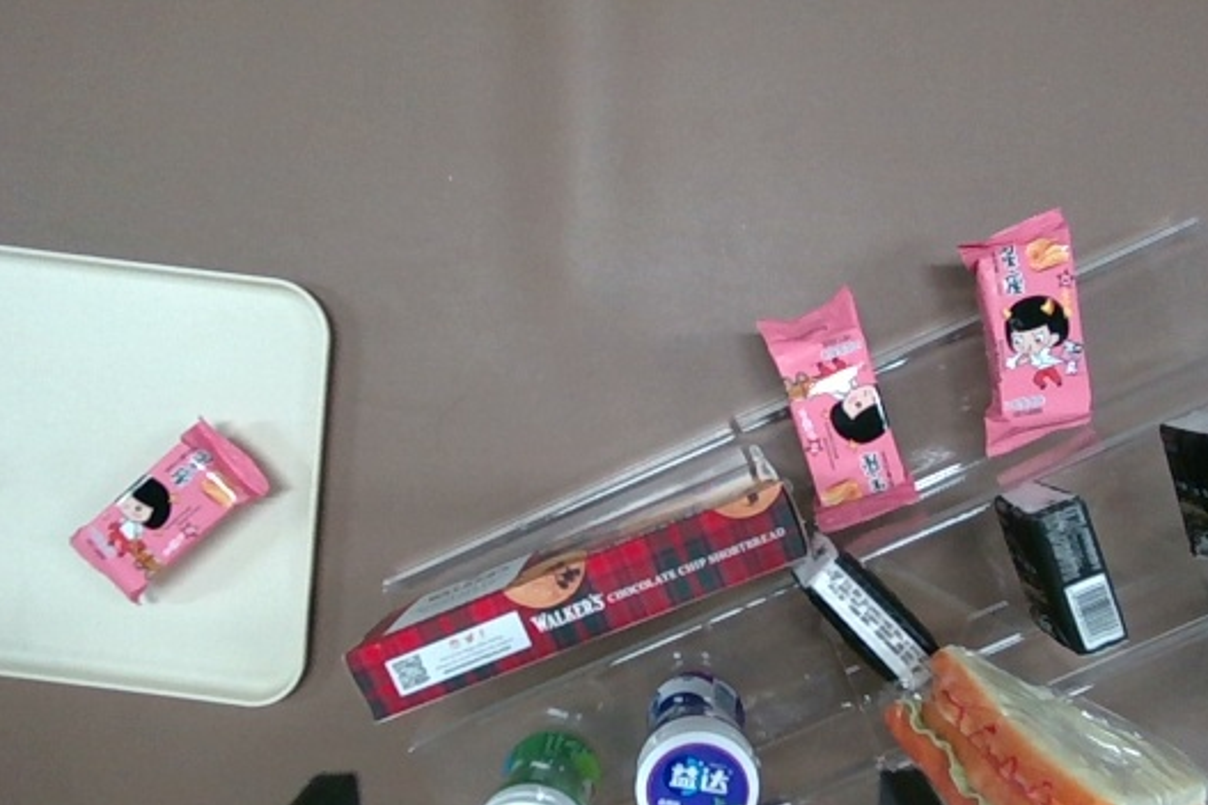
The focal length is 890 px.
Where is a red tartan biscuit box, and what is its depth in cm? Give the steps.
Location: (578, 604)
Opposite edges: (354, 675), (796, 509)
Apparent size = √((796 − 354)² + (675 − 509)²) = 472 px
Physical size ≈ 23.7 cm
Distance = focal length × physical size / apparent size = 890 × 23.7 / 472 = 44.7 cm
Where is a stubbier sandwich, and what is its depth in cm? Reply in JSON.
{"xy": [1062, 767], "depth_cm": 31.2}
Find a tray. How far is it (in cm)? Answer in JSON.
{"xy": [79, 347], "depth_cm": 53.8}
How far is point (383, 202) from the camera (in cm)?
52.9
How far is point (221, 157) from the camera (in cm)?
52.6
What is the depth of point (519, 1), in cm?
51.5
